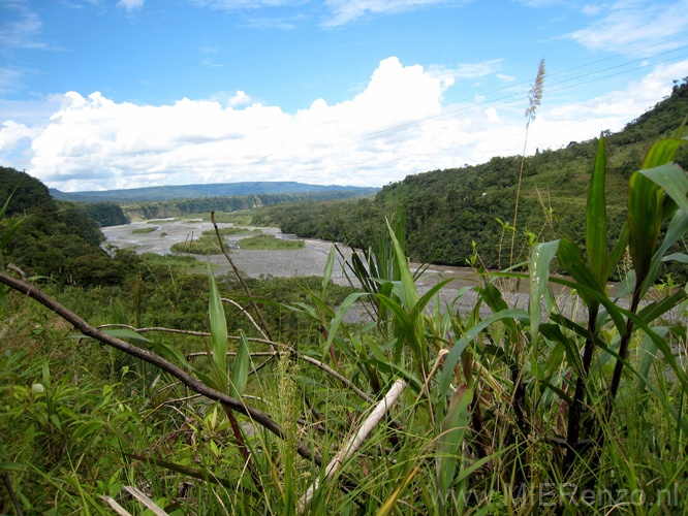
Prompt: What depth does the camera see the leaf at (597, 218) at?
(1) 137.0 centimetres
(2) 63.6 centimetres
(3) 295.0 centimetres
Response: (1)

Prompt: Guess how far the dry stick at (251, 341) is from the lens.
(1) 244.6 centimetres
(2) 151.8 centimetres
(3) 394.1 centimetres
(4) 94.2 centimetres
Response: (2)

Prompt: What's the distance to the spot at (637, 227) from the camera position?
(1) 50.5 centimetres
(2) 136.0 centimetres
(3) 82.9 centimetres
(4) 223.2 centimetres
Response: (2)

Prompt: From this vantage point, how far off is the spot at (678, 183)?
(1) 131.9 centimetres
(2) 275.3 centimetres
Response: (1)

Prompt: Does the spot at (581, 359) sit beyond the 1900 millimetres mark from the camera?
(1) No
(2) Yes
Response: (1)

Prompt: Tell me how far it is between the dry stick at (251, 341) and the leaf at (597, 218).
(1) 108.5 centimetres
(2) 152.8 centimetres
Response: (1)

